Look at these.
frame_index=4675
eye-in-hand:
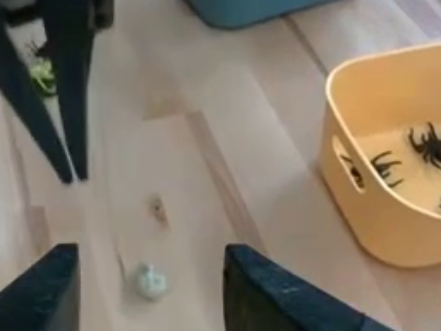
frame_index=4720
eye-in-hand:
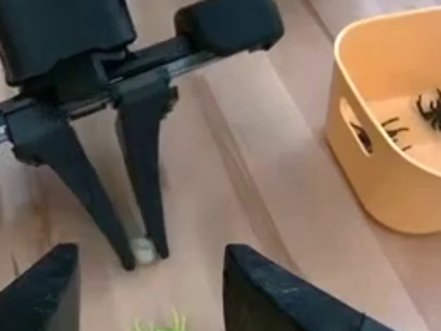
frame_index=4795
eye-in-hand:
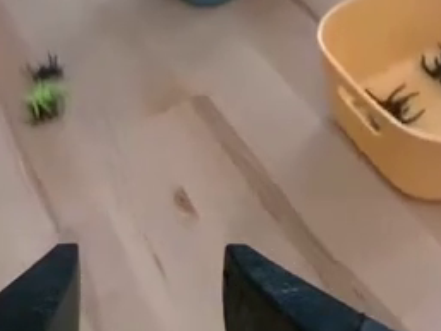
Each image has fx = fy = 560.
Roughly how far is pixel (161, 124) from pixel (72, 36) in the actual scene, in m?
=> 0.122
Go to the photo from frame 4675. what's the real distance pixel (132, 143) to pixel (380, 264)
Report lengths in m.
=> 0.151
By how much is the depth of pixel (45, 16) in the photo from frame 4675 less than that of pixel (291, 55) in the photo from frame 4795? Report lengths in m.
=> 0.161
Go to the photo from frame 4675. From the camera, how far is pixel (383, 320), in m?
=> 0.281
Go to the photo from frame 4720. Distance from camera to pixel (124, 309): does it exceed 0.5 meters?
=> No.
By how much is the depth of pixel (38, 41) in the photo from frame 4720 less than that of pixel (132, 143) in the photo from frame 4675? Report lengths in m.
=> 0.118
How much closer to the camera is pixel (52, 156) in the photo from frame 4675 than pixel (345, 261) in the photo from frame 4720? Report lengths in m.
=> 0.064
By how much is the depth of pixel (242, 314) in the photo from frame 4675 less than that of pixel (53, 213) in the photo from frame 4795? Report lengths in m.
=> 0.219
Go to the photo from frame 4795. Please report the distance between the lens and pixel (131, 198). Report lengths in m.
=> 0.315
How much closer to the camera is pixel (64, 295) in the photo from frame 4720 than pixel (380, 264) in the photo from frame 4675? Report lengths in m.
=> 0.221
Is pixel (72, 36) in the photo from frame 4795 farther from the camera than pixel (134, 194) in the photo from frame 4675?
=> Yes.
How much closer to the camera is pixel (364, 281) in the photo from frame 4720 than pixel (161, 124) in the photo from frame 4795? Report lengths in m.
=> 0.070
